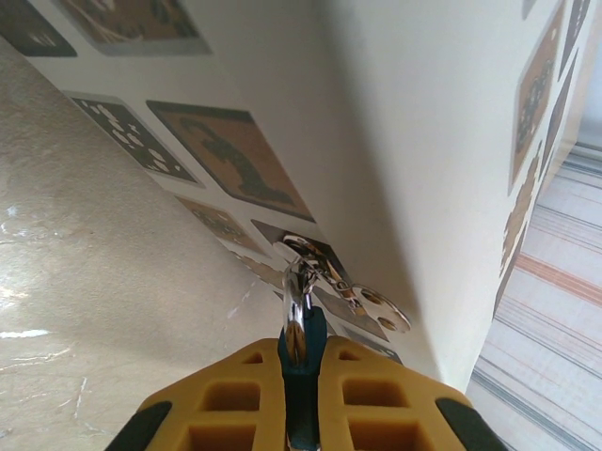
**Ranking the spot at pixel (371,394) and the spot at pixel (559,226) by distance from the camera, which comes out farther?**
the spot at pixel (559,226)

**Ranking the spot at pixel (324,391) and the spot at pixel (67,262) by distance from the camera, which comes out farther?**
the spot at pixel (67,262)

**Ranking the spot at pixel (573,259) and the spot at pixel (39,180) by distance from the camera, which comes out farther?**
the spot at pixel (573,259)

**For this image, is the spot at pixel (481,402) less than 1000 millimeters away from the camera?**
yep

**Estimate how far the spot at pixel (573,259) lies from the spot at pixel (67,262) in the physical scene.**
780 millimeters

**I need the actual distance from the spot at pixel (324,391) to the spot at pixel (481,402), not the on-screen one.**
698 millimeters

